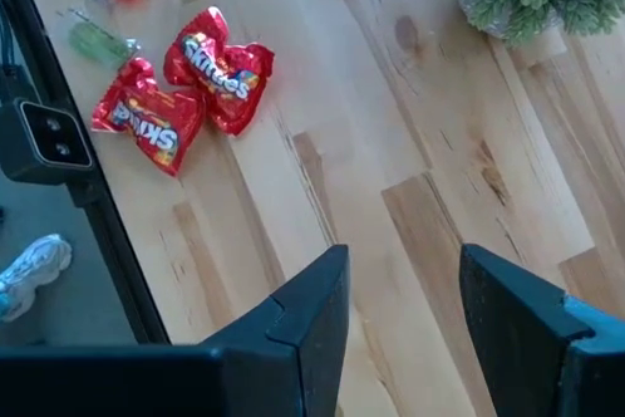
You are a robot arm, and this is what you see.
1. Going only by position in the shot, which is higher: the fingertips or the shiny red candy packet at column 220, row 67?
the shiny red candy packet at column 220, row 67
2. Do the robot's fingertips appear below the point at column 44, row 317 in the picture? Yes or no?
no
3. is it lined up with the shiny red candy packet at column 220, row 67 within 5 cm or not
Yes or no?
no
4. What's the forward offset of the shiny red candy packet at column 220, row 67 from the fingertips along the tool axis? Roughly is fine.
about 8 in
